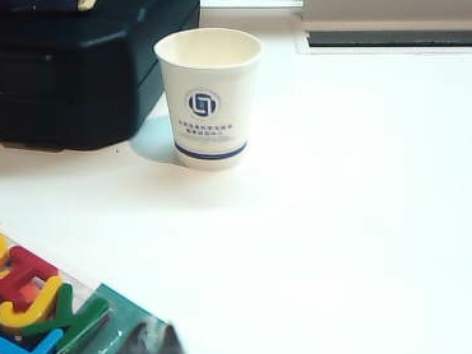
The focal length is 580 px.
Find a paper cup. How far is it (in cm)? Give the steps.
Location: (200, 124)
Opposite edges: (208, 28), (208, 168)
Span in pixels = 168 - 28 = 140 px
Real span: about 10.2 cm
Distance = focal length * real span / span in pixels = 580 * 10.2 / 140 = 42.3 cm
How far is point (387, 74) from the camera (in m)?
0.552
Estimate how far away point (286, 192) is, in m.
0.391
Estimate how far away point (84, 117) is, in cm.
42.7
